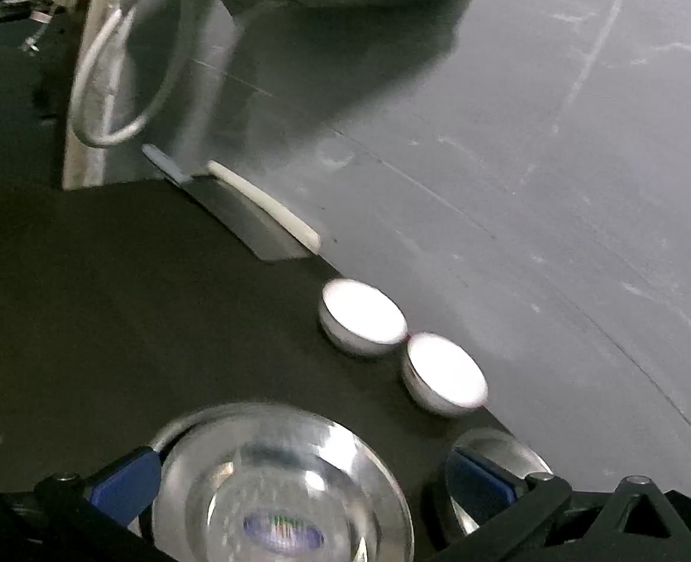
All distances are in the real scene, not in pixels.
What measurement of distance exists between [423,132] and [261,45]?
0.278 m

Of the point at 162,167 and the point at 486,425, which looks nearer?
the point at 486,425

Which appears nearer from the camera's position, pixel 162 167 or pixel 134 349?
pixel 134 349

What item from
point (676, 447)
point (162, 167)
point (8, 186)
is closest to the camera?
point (676, 447)

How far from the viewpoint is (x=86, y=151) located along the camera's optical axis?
2.282ft

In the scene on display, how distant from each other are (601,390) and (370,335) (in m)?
0.231

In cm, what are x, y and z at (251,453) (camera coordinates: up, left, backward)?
(-11.4, 6.1, -27.4)

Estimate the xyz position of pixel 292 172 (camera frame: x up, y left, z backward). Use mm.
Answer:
(140, 66, -561)

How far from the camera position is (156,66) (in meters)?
0.626

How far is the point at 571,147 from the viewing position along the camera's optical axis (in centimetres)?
35.0

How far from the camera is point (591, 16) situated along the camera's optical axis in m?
0.303

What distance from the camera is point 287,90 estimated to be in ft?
1.763

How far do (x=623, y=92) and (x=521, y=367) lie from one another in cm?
28.2

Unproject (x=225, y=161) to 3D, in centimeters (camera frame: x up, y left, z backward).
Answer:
(18.4, 17.5, -63.7)

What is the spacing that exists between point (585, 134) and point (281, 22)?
0.399 metres

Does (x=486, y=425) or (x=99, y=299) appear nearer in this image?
(x=99, y=299)

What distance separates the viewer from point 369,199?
0.498 m

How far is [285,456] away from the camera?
0.928 feet

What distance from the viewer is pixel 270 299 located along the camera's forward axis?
0.443 meters

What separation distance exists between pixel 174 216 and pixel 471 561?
1.662 ft

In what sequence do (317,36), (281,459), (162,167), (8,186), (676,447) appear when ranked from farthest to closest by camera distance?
(8,186)
(162,167)
(317,36)
(676,447)
(281,459)

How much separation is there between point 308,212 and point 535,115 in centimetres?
30.2

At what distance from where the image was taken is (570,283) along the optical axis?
374 mm
